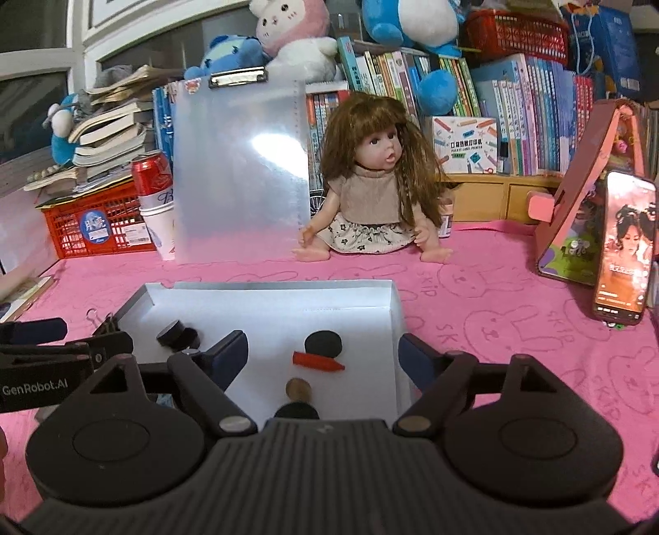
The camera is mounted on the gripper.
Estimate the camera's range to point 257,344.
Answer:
Somewhere near 28.1 cm.
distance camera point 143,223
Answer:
Estimated at 52.0 cm.
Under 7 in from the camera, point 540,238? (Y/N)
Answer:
N.
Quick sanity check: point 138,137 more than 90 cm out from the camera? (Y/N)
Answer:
N.
